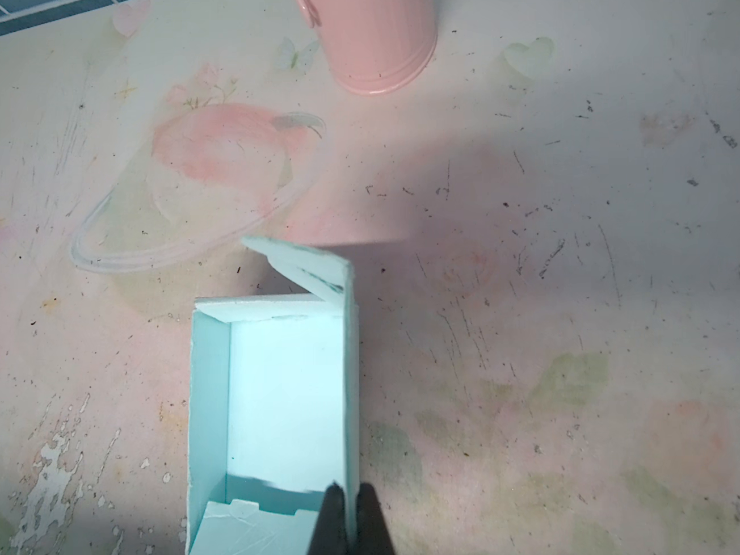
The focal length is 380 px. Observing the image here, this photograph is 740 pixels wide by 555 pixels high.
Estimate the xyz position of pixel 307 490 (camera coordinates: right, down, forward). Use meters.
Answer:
(-0.042, 0.131, 0.247)

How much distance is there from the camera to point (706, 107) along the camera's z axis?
26.6cm

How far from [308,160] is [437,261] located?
5.44 inches

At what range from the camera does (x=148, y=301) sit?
33.0 centimetres

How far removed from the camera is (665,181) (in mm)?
260

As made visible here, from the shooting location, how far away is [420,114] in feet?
1.024

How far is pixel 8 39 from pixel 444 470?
70.1 centimetres

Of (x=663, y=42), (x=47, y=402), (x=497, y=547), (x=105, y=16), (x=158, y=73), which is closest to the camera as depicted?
(x=497, y=547)

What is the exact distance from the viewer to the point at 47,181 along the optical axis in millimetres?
400

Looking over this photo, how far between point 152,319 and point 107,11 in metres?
0.371

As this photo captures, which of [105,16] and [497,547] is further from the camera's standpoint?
[105,16]

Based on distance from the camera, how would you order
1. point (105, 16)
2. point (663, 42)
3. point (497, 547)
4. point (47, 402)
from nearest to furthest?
point (497, 547) → point (663, 42) → point (47, 402) → point (105, 16)

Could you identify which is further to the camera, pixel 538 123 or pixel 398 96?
pixel 398 96

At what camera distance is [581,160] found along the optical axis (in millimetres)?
275

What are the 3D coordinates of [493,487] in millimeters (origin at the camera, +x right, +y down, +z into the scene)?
(75, 120, 238)

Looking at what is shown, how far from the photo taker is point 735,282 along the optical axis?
0.238m

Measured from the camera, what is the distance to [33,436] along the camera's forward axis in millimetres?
325

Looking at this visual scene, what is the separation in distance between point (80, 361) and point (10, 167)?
260 mm

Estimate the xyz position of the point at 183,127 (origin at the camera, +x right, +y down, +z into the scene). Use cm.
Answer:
(-18.4, -13.7, 37.0)

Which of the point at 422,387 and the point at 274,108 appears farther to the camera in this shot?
the point at 274,108

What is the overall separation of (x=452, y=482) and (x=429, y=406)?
45 millimetres

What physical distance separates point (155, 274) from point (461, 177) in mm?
273

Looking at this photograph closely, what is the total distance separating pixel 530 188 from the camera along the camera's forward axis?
0.278 m
